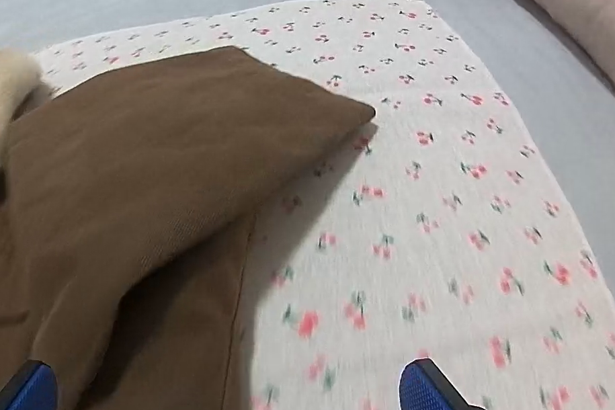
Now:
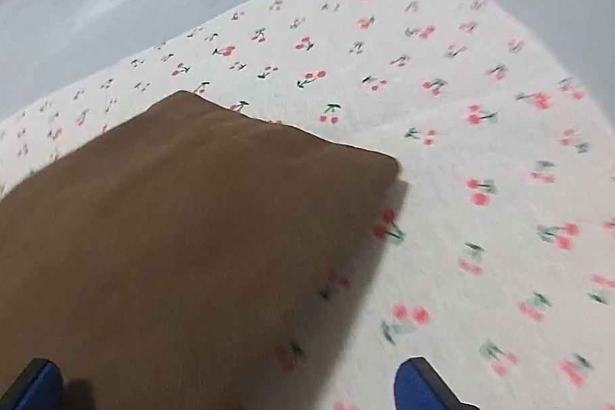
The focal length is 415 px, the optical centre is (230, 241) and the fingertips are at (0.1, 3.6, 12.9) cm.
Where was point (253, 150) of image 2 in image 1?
[283, 83]
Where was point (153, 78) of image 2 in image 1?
[202, 37]
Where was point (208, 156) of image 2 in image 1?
[252, 81]
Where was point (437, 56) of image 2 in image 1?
[413, 63]
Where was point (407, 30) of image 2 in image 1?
[396, 44]
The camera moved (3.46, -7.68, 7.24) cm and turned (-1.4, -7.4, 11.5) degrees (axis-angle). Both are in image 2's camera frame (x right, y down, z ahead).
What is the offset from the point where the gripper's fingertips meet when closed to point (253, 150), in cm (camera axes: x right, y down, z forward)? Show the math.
Same point in image 1: (283, 83)
Lens distortion: too large to triangulate
Estimated depth ≈ 15.3 cm
Right of the camera = (x − centre x) × depth ÷ focal length = (253 − 230) × 15.3 ÷ 415 = 0.8 cm
Down from the camera = (y − centre y) × depth ÷ focal length = (150 − 241) × 15.3 ÷ 415 = -3.4 cm
Offset = (right, down, depth) − fingertips = (0.8, -3.4, 15.3) − (0.1, 3.6, 12.9) = (0.7, -7.0, 2.4) cm
Is that point where the fingertips would close? no
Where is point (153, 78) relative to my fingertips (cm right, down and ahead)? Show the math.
Same point in image 1: (202, 37)
Lens distortion: noticeable, but triangulation still works here
With the camera's turn undone = (202, 37) rotated by (1.4, 7.4, -11.5) degrees = (214, 30)
Shift in x = 214 − 153 = 61 px
Pixels from centre = 214 − 230 = -16 px
Depth = (focal length × move right − pixels from centre × move ahead) ÷ shift = (415 × 3.46 − (-16) × 7.24) ÷ 61 = (1435.9 − (-115.84)) ÷ 61 = 1551.74 ÷ 61 = 25.4 cm
Right of the camera ≈ -5.1 cm
Down from the camera ≈ -10.7 cm
Offset = (right, down, depth) − fingertips = (-5.1, -10.7, 25.4) − (0.1, 3.6, 12.9) = (-5.2, -14.3, 12.5) cm
Is that point where the fingertips would close? no
